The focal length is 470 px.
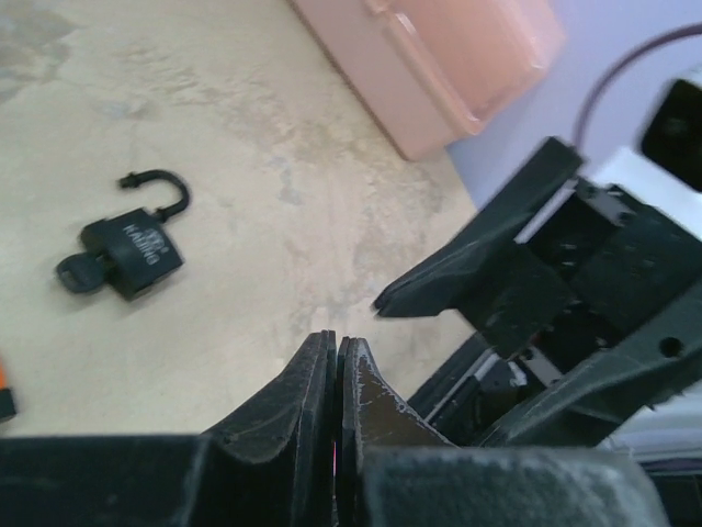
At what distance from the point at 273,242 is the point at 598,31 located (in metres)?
0.518

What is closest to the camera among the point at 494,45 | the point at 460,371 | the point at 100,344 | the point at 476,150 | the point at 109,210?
the point at 100,344

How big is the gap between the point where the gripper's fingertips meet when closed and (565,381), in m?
0.085

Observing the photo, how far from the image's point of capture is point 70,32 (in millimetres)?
385

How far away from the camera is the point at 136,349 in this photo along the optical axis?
1.101 ft

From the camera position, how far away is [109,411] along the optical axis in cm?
31.1

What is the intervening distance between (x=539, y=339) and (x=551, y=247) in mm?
45

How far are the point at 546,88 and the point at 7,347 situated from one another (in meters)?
0.692

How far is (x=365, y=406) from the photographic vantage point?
0.284ft

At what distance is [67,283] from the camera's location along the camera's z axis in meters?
0.303

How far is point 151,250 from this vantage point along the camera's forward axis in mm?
339

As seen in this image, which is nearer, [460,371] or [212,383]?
[212,383]

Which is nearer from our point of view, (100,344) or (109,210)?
(100,344)

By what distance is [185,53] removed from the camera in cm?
45.8

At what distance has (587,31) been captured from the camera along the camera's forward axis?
61.9 cm

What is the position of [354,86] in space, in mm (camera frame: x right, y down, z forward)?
(5, -230, 614)

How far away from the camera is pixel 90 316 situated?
12.70 inches

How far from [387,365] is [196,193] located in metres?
0.254

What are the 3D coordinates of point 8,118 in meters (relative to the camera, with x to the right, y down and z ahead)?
(-0.238, -0.101, 0.332)

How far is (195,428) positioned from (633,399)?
11.24 inches

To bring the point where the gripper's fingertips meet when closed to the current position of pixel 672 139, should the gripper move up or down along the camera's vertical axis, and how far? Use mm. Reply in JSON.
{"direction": "up", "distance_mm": 81}

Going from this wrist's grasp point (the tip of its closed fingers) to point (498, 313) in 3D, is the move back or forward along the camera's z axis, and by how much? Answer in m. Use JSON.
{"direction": "forward", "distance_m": 0.084}

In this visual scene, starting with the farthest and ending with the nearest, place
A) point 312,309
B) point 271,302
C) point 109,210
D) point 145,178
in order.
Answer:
1. point 312,309
2. point 271,302
3. point 145,178
4. point 109,210

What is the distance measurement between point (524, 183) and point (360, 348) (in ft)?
0.441

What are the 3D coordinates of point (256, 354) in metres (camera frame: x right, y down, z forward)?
(-0.080, 0.076, 0.398)

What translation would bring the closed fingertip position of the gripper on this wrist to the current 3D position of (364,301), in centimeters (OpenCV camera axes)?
(1.8, 1.5, 35.7)
